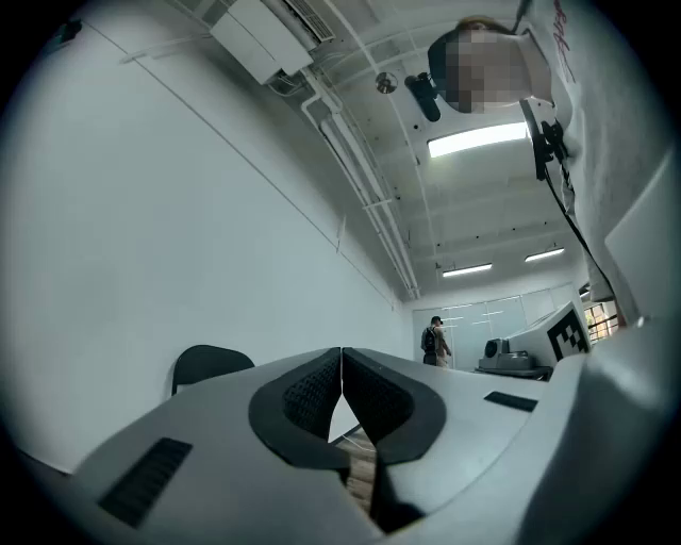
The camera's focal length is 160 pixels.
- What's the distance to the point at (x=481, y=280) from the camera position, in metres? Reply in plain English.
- Seen from the camera, the point at (x=481, y=280) lies at a depth of 3.44 m.
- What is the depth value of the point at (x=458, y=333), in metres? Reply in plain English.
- In camera coordinates, the point at (x=458, y=333) has a depth of 3.41 m.
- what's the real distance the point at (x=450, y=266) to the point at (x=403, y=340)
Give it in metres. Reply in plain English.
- The straight-line distance between the point at (x=450, y=266) and the point at (x=403, y=340) is 2.45 m.
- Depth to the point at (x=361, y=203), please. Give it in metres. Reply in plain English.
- The camera is separated from the point at (x=361, y=203) by 2.54 m.
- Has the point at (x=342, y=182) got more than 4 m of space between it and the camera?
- No
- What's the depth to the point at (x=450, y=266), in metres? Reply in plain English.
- The point at (x=450, y=266) appears at a camera distance of 4.06 m.
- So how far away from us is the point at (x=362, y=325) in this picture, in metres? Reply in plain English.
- As far as I can tell, the point at (x=362, y=325) is 2.01 m from the camera.
